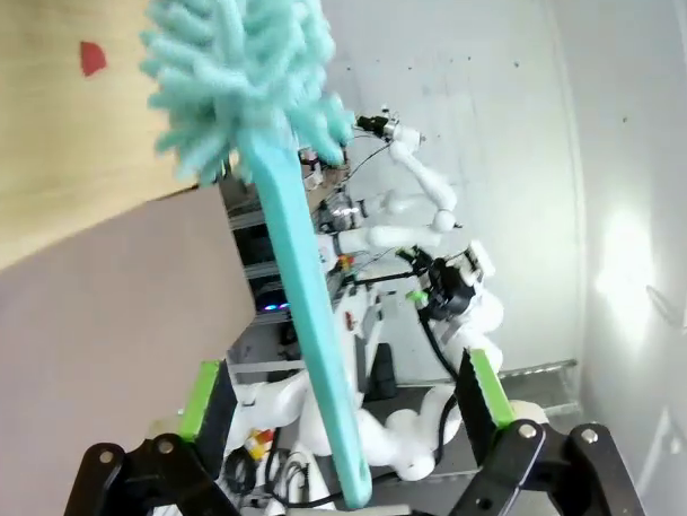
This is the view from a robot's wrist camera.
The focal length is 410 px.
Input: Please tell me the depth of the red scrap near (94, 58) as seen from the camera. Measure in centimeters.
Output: About 20.7 cm
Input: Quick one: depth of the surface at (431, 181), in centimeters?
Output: About 181.0 cm
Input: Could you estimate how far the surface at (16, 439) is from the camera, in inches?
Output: About 14.3 in
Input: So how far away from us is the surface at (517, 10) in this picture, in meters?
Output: About 2.643 m
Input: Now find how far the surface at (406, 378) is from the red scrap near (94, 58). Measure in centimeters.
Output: About 383.7 cm
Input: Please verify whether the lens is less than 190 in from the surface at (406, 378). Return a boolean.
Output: True
